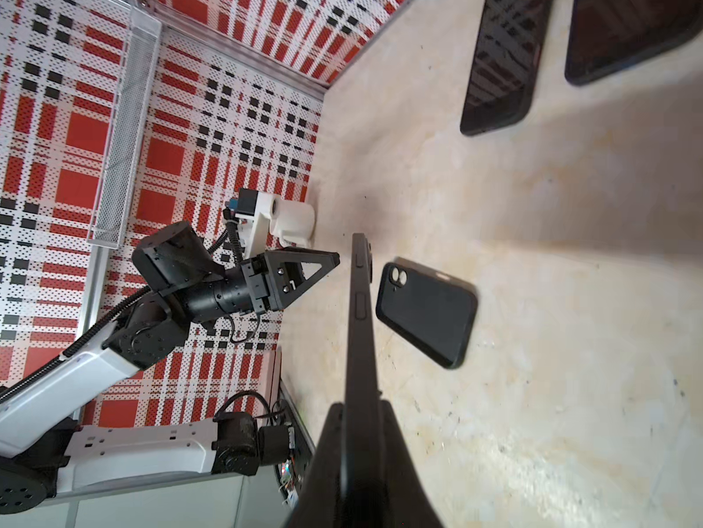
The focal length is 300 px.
Of the surface at x=418, y=263 and the surface at x=110, y=438, nearest the camera position is the surface at x=418, y=263.
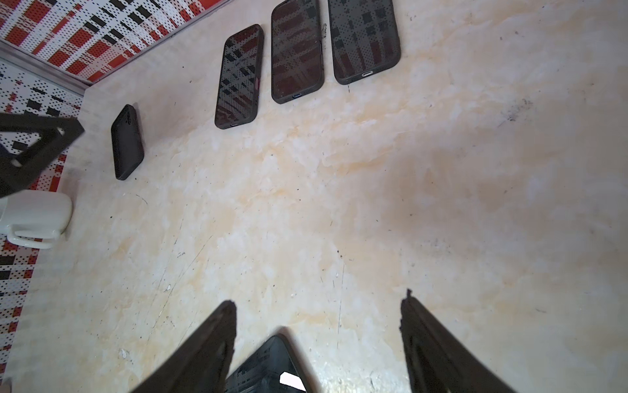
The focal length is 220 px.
Of the surface at x=399, y=196 and the surface at x=168, y=92, nearest the camera position is the surface at x=399, y=196.
